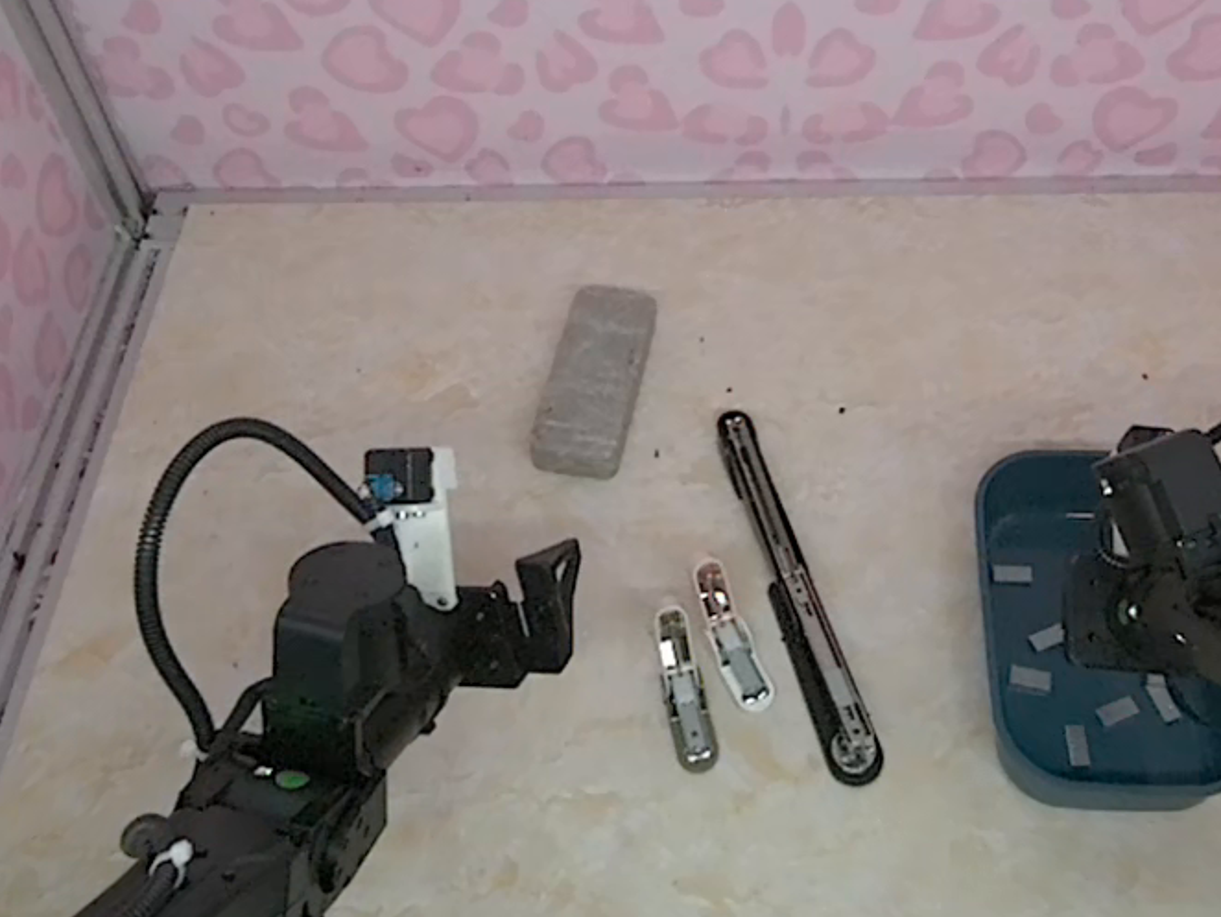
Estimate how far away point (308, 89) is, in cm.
118.5
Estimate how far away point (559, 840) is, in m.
0.875
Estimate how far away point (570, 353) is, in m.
1.087
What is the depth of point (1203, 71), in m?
1.179
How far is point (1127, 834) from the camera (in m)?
0.870
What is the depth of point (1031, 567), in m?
0.984
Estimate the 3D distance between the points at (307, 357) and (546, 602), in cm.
43.9
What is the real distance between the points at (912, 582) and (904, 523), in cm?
4.7
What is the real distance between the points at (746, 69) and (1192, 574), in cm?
61.5
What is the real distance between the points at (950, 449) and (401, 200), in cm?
54.1
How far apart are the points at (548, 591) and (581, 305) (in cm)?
37.9
